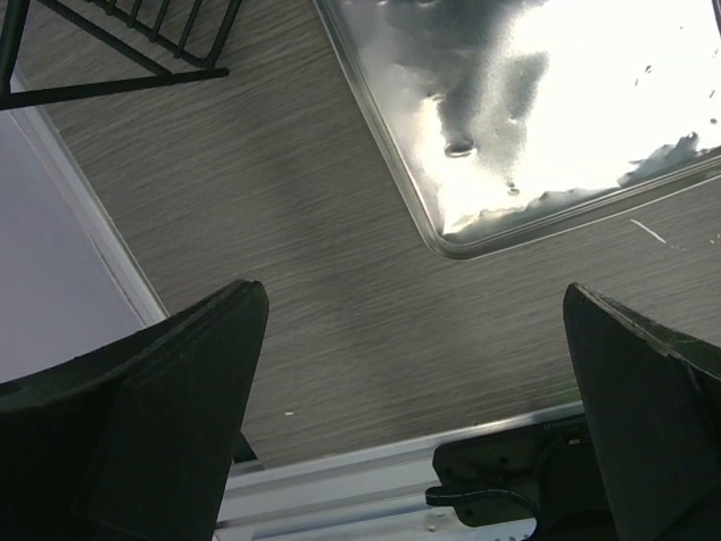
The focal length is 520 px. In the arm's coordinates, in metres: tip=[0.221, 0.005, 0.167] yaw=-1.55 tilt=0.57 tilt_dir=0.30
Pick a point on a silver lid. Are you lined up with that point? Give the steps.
Silver lid: at (544, 64)
Where the gripper would land: (463, 170)
Gap right in the image ≈ 0.040 m
Gap up in the image ≈ 0.058 m
Image right, in the arm's axes = (cos(yaw), sin(yaw)) = (cos(-1.55), sin(-1.55)) = (0.021, -1.000)
Image up, in the arm's axes = (-sin(yaw), cos(yaw)) = (1.000, 0.021)
Move = gap right * image right + gap up * image up = 0.040 * (0.021, -1.000) + 0.058 * (1.000, 0.021) = (0.059, -0.039) m
New position = tip + move = (0.221, 0.005) + (0.059, -0.039) = (0.280, -0.034) m
Length of the move = sqrt(0.059^2 + (-0.039)^2) = 0.071 m
Lined up (within 0.02 m)? 0.071 >= 0.02, so no
